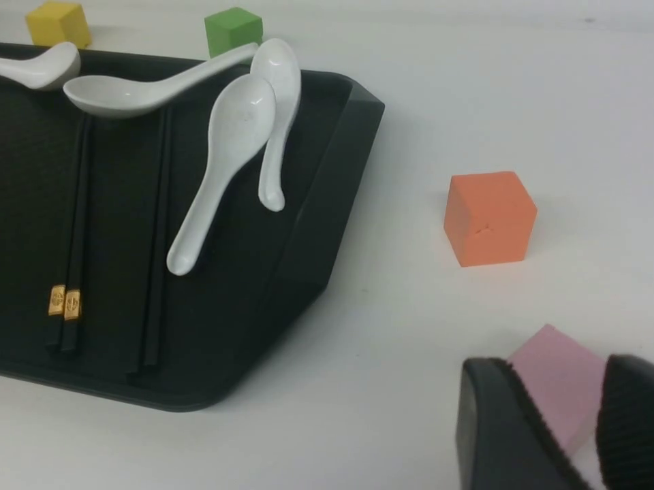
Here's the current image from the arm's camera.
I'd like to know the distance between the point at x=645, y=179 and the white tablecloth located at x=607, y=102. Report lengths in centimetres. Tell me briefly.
approx 9.5 centimetres

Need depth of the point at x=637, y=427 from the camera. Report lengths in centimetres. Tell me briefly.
Looks like 9.5 centimetres.

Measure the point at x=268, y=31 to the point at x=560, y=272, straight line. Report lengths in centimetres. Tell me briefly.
Just about 39.7 centimetres.

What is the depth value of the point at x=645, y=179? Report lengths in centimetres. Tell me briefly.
Estimated at 38.4 centimetres.

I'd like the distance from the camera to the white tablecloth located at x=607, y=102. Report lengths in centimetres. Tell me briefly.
Its depth is about 45.4 centimetres.

